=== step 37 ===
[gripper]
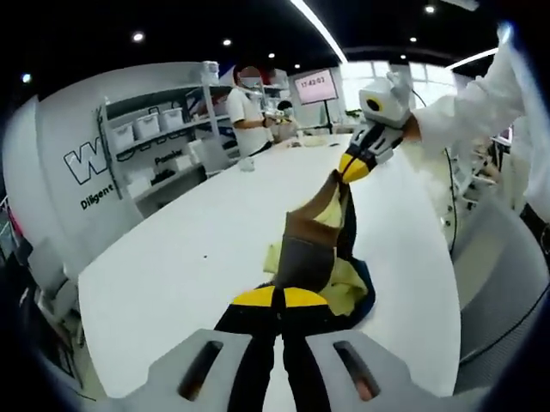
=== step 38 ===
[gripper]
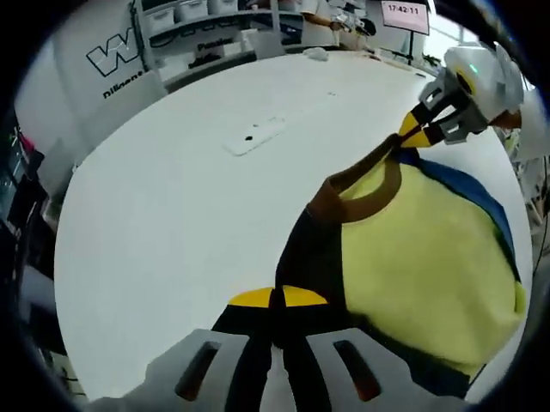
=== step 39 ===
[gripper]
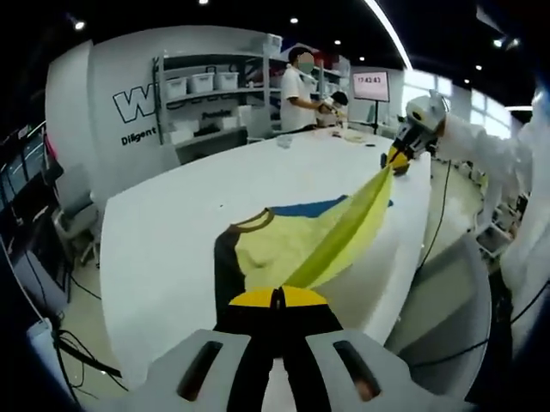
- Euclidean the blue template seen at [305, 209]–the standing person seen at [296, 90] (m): 1.37
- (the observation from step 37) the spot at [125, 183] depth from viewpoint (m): 1.56
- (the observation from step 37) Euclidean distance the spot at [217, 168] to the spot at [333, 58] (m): 5.08
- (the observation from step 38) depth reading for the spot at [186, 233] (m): 0.16
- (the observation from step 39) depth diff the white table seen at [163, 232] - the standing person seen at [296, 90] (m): -0.95
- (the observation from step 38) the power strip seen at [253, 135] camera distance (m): 0.24
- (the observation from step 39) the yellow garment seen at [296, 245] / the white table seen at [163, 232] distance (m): 0.40
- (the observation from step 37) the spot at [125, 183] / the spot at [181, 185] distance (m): 1.00
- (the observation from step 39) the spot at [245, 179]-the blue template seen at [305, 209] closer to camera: blue template seen at [305, 209]
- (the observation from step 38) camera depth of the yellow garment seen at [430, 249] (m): 0.11
